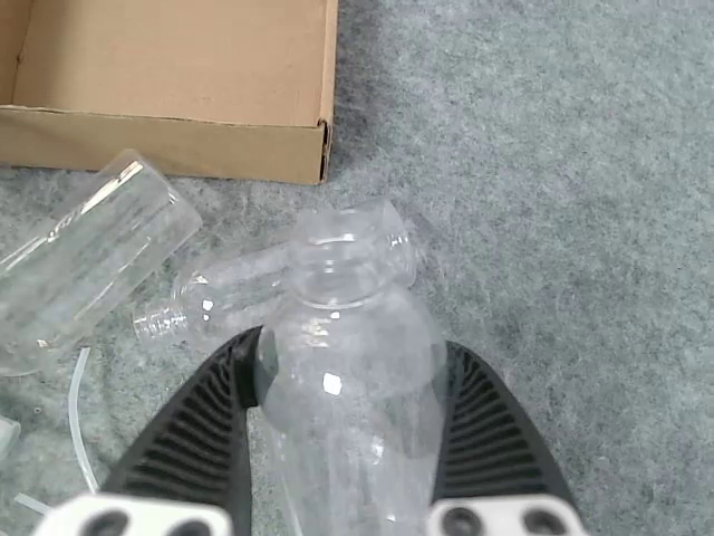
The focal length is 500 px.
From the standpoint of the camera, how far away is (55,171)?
23.7 centimetres

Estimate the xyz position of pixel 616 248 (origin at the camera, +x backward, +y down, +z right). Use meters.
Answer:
(-0.263, -0.011, 0.129)

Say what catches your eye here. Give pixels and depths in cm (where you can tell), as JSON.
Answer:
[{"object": "clear bottle", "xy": [340, 318]}, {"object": "cardboard box", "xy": [169, 144], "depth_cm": 21.4}]

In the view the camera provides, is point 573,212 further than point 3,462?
Yes

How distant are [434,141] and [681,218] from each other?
5.52 inches

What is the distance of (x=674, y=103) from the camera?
0.983 ft

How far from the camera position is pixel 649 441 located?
0.769 ft

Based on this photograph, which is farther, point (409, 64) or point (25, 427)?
point (409, 64)

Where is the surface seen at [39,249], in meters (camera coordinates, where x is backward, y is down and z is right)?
(-0.222, -0.008, -0.144)

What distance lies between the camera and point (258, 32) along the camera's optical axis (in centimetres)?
27.5

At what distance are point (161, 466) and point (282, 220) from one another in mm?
169

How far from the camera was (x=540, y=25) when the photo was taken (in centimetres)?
30.6

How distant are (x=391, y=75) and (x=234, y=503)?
24.6cm

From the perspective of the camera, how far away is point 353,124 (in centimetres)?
26.6

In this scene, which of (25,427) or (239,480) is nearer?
(239,480)

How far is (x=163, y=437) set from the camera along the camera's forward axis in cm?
9.1

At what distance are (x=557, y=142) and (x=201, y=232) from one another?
0.20 meters

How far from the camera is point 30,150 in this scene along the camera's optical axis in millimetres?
219
